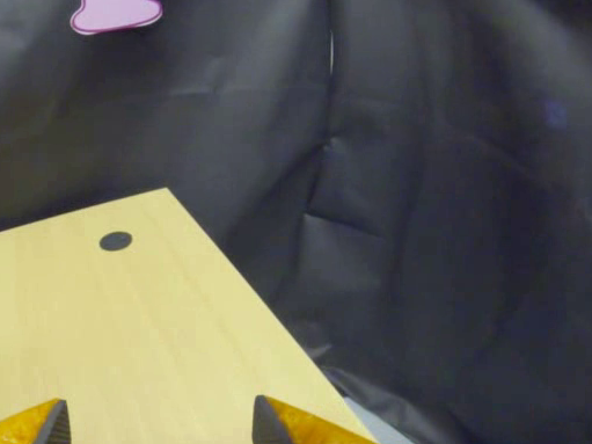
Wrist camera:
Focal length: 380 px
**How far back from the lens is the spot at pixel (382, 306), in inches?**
38.5 in

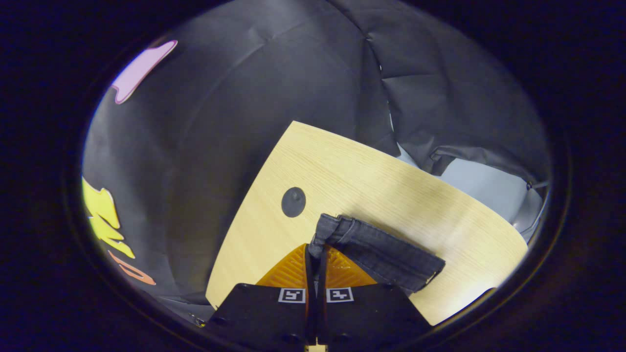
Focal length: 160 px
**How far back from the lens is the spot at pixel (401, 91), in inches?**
17.6 in

